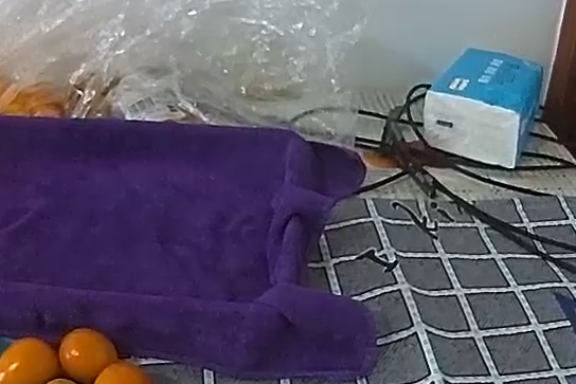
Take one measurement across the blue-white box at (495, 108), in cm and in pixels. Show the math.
Actual size: about 9.5 cm
Endpoints: (431, 87), (533, 121)
Size in pixels = sqrt((533 - 431)^2 + (121 - 87)^2) = 108 px
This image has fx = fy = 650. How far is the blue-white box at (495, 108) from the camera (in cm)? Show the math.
Depth = focal length * actual size / size in pixels = 650 * 9.5 / 108 = 57.2 cm
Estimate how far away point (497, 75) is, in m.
0.589
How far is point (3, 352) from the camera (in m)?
0.329
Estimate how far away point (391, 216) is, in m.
0.488
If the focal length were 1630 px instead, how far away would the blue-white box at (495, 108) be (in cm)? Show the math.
Depth = focal length * actual size / size in pixels = 1630 * 9.5 / 108 = 143.4 cm
